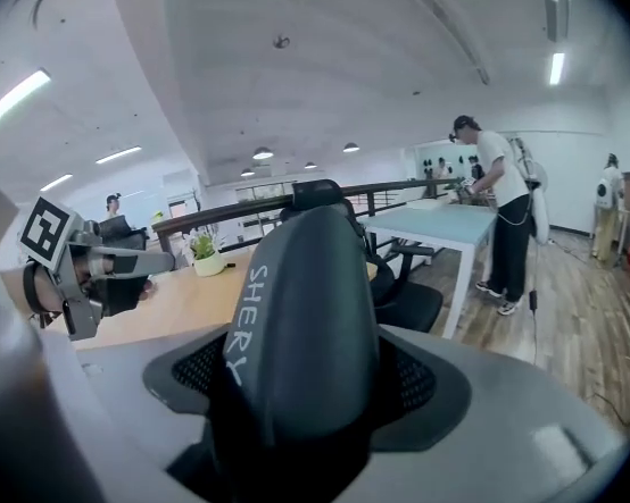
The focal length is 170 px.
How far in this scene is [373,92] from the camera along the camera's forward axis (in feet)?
9.927

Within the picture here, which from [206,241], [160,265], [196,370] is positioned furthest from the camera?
[206,241]

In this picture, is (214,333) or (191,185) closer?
(214,333)

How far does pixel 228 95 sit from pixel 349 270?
4201mm

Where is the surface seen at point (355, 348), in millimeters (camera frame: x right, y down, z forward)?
(18, 43, 71)

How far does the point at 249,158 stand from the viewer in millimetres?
5291

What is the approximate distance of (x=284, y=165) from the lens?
19.793ft

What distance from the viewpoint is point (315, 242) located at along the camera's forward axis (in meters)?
0.091

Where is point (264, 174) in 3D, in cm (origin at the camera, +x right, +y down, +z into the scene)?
(-190.9, -295.1, 595.9)

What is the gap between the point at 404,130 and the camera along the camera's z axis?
4.234 metres

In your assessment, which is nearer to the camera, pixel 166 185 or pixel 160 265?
pixel 160 265

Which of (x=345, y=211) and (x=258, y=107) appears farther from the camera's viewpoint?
(x=258, y=107)

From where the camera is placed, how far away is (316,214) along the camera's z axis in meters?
0.103

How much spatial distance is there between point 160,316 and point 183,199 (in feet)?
16.639

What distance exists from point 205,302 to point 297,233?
513mm

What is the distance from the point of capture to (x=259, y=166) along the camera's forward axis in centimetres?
567.3

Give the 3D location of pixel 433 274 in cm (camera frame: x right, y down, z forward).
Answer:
(134.7, 26.7, 174.3)

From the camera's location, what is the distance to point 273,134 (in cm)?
426.2

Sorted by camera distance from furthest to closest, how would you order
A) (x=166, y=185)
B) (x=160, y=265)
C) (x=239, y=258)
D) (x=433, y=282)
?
(x=166, y=185) > (x=433, y=282) > (x=239, y=258) > (x=160, y=265)

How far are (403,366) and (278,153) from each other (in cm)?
651.4

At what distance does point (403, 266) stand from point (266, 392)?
101.4 centimetres

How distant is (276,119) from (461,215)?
454.7 cm

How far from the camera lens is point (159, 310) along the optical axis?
41.1 centimetres
